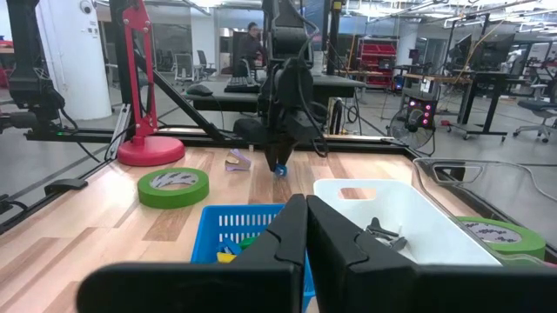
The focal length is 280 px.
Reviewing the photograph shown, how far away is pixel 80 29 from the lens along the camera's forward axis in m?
3.17

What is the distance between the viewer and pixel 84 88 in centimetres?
332.7

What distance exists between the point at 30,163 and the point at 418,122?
154.35 inches

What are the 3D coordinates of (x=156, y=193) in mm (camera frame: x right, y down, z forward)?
(-198, 56, 450)

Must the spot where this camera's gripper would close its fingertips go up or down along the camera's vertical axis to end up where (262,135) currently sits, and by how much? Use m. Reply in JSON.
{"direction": "up", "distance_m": 0.060}

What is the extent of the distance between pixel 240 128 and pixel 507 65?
14.491 feet

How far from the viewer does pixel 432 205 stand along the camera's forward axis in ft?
1.11

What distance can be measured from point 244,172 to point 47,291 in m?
0.37

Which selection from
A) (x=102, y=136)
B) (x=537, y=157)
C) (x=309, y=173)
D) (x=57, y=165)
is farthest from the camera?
(x=537, y=157)

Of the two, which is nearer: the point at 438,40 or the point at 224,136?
the point at 224,136

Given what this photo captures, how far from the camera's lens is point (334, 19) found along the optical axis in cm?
136.6

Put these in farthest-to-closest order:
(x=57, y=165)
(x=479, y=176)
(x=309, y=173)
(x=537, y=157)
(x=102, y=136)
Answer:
(x=537, y=157) → (x=57, y=165) → (x=102, y=136) → (x=309, y=173) → (x=479, y=176)

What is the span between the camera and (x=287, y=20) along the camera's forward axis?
523mm

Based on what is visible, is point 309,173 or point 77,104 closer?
point 309,173

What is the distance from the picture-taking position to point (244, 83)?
1.23 metres

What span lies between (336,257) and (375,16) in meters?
4.59

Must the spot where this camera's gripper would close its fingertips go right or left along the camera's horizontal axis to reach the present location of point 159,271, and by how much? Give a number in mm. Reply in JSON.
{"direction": "left", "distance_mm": 25}

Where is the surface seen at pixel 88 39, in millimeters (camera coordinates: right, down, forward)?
(-2223, -1375, 3238)

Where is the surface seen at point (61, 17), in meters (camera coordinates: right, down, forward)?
(-2.401, -1.540, 3.068)

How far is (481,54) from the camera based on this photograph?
3447 mm

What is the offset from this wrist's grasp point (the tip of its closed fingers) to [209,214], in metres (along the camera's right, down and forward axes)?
(-0.099, 0.051, 0.242)

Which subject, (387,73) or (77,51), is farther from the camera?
(387,73)

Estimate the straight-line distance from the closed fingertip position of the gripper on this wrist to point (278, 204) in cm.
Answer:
26.5

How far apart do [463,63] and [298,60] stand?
3957 mm

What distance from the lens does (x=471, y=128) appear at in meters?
3.85

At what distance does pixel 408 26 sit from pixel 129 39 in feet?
14.14

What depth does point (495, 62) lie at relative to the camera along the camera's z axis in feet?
11.29
